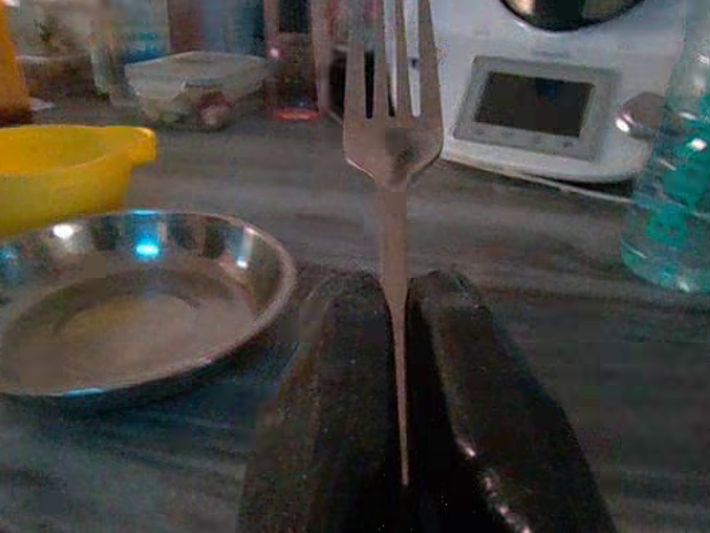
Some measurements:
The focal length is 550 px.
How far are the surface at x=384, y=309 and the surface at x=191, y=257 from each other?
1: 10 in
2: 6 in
1
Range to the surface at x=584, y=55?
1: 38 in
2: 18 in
2
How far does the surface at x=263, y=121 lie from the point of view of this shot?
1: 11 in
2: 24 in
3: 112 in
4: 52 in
2
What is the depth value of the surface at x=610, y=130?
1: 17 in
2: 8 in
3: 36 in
1
